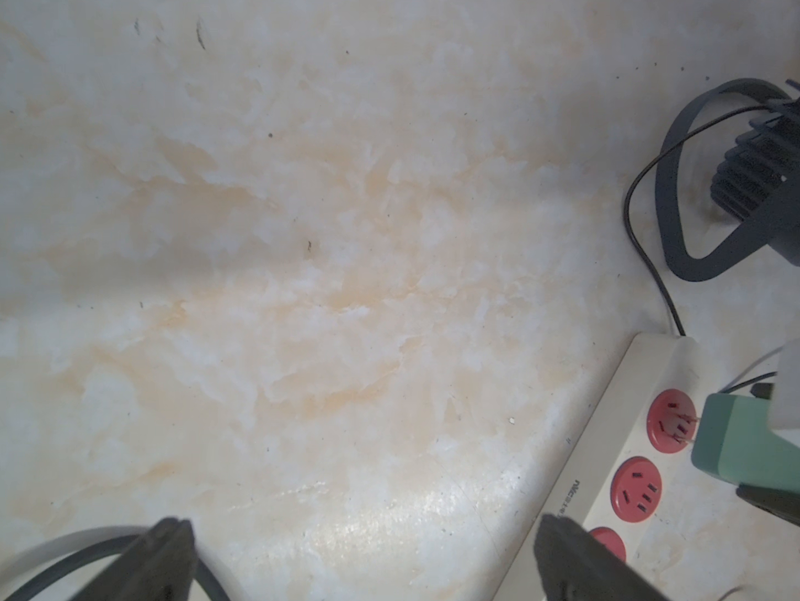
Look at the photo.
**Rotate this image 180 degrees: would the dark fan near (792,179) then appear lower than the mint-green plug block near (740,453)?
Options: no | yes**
yes

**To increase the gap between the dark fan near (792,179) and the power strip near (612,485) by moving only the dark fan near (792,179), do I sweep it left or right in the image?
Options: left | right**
right

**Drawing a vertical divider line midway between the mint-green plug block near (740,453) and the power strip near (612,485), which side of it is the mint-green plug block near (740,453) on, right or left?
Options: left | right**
right

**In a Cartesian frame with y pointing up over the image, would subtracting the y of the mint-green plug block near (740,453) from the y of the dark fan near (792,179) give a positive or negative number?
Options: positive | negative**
positive

